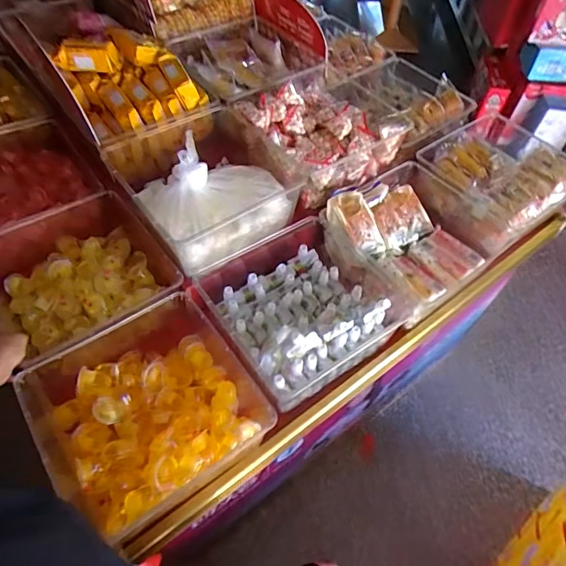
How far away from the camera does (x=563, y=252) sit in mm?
2114

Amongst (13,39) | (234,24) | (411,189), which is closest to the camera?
(411,189)

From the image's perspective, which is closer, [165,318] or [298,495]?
[165,318]

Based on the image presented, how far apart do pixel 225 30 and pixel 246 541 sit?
1.692 m

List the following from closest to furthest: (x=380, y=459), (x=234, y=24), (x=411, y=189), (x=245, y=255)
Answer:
(x=245, y=255), (x=411, y=189), (x=380, y=459), (x=234, y=24)

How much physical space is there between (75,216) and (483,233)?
0.952m

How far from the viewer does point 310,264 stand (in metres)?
0.927

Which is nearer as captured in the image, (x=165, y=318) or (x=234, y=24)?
(x=165, y=318)

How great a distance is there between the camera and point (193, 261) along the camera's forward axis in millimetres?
826

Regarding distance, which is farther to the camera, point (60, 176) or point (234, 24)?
point (234, 24)

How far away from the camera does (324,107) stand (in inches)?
43.18

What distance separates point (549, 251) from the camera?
6.877ft

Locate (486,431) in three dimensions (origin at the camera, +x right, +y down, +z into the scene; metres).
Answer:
(0.698, 0.511, 1.480)

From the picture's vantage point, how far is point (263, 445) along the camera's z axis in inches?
28.81

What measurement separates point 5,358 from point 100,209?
459mm

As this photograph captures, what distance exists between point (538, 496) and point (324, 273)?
1.144m

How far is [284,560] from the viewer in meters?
1.266

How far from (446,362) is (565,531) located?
26.39 inches

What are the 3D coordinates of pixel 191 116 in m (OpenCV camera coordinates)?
(-0.213, -0.386, 1.034)

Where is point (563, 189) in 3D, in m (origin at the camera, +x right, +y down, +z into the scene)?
(0.641, -0.213, 1.006)

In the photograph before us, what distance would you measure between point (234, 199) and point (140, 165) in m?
0.321

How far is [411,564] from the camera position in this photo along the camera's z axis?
1244 millimetres

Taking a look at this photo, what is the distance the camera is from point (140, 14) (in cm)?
151.7
